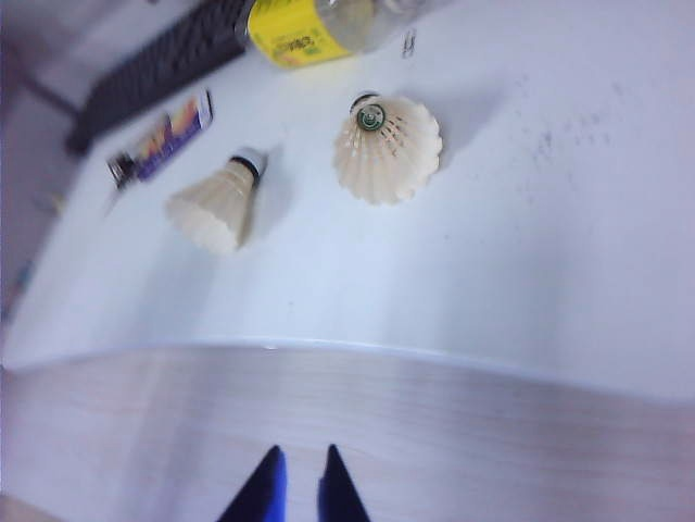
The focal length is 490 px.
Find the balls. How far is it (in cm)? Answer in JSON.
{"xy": [218, 202], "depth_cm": 35.4}
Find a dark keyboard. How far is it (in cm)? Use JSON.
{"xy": [164, 65], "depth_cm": 58.2}
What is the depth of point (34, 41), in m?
0.759
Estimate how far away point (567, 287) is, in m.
0.213
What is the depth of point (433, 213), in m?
0.274
